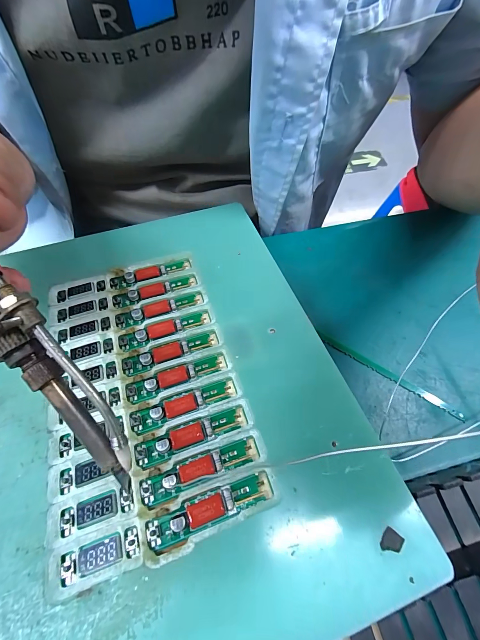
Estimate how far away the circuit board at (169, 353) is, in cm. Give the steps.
Edge pixels: (121, 369), (216, 333)
Actual size ≈ 6.1 cm
Size in pixels = √((216 − 121)² + (369 − 333)²) = 102 px
Focal length ≈ 300 px
Depth = focal length × actual size ÷ size in pixels = 300 × 6.1 ÷ 102 = 17.9 cm
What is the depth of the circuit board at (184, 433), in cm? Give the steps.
Edge pixels: (134, 459), (244, 411)
Actual size ≈ 6.1 cm
Size in pixels = √((244 − 134)² + (459 − 411)²) = 120 px
Depth = focal length × actual size ÷ size in pixels = 300 × 6.1 ÷ 120 = 15.2 cm
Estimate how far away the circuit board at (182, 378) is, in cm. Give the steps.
Edge pixels: (126, 396), (225, 357)
Actual size ≈ 6.1 cm
Size in pixels = √((225 − 126)² + (396 − 357)²) = 106 px
Depth = focal length × actual size ÷ size in pixels = 300 × 6.1 ÷ 106 = 17.3 cm
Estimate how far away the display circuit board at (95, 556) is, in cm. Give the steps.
Edge pixels: (59, 571), (140, 540)
Actual size ≈ 3.6 cm
Size in pixels = √((140 − 59)² + (571 − 540)²) = 87 px
Depth = focal length × actual size ÷ size in pixels = 300 × 3.6 ÷ 87 = 12.4 cm
